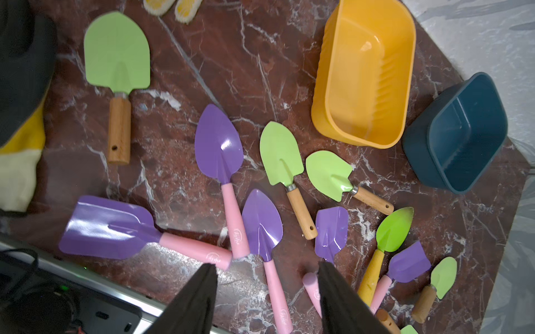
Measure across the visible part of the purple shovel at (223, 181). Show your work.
Physical size ≈ 21.1 cm
Endpoints: (211, 104), (236, 258)
Size in the image = √((236 − 211)² + (258 − 104)²) = 156 px
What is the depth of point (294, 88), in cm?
33.5
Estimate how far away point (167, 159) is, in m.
0.27
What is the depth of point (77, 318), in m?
0.23
